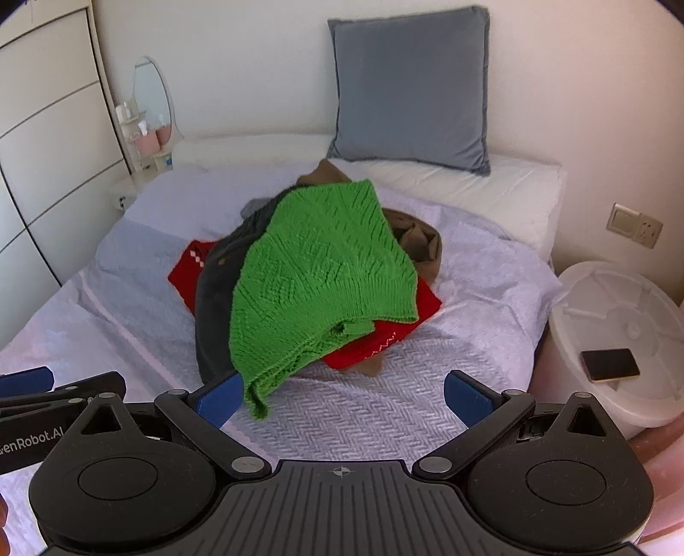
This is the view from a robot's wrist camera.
depth from camera for the spot at column 148, row 182
53.3 inches from the camera.

Give the depth of the phone at column 611, row 364 relative to the camera.
That's 18.9 inches.

please estimate depth for the white lidded bin at column 599, row 299
24.0 inches, roughly.

